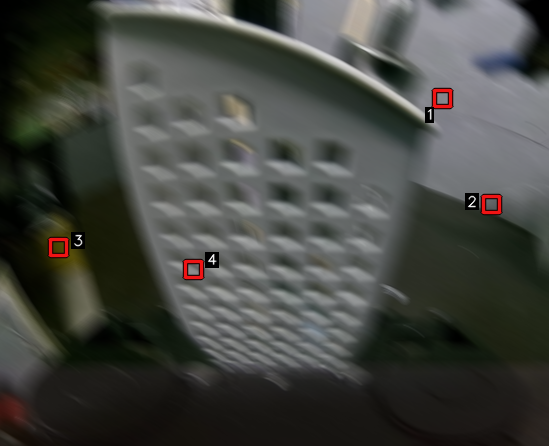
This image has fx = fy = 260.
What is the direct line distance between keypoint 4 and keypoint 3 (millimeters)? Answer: 1783 millimeters
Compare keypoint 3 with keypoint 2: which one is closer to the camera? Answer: Keypoint 2
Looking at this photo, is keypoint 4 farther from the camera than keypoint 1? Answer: No
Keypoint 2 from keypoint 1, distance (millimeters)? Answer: 224 millimeters
